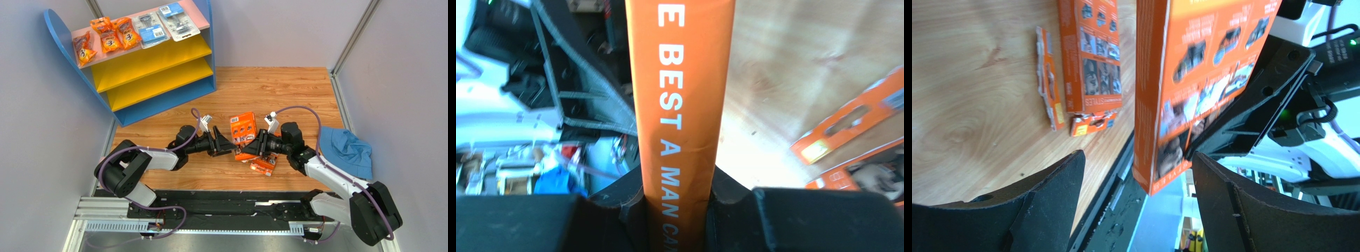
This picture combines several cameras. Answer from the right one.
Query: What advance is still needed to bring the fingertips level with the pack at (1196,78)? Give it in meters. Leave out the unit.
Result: 0.024
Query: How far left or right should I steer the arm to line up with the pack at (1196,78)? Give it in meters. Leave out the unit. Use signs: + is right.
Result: 0.033
